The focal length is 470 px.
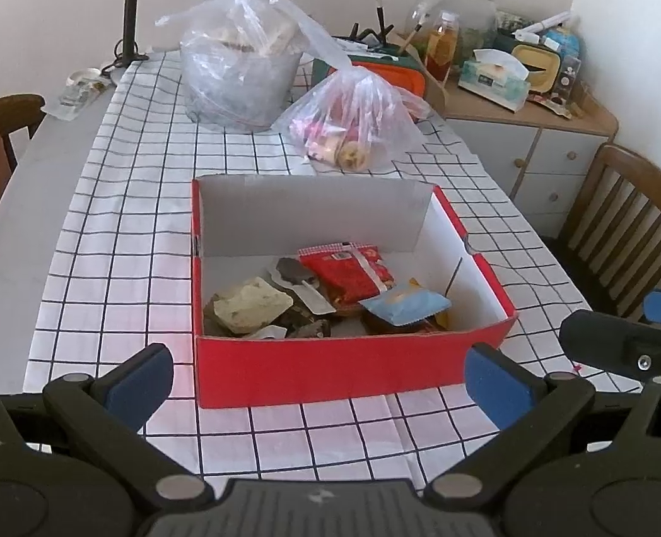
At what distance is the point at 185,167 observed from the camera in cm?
65.5

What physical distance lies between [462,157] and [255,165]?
0.385 m

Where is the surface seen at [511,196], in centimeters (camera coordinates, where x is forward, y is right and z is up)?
(115.2, 47.0, 18.1)

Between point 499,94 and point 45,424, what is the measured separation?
1119mm

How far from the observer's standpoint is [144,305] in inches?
18.20

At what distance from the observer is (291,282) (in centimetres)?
49.7

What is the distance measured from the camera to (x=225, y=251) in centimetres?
52.9

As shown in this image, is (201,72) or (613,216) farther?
(613,216)

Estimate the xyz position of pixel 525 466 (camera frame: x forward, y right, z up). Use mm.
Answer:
(66, 31, -32)

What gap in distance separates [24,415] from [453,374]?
410 millimetres

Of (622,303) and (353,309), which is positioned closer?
(353,309)

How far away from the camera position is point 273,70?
2.320ft

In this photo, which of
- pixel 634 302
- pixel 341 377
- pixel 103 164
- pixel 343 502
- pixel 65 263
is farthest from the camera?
pixel 634 302

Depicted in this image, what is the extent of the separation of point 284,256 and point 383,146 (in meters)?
0.270

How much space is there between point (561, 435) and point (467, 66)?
110.6 cm

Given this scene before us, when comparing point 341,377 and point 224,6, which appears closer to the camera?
point 341,377

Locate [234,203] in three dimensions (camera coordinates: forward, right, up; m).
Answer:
(0.491, -0.102, 0.068)

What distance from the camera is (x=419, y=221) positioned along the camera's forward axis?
56.5 cm

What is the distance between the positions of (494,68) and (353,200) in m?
0.704

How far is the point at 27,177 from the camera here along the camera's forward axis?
575 millimetres

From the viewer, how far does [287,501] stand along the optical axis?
0.193 feet

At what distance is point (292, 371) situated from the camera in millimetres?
367

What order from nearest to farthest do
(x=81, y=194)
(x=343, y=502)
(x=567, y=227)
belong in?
(x=343, y=502) < (x=81, y=194) < (x=567, y=227)
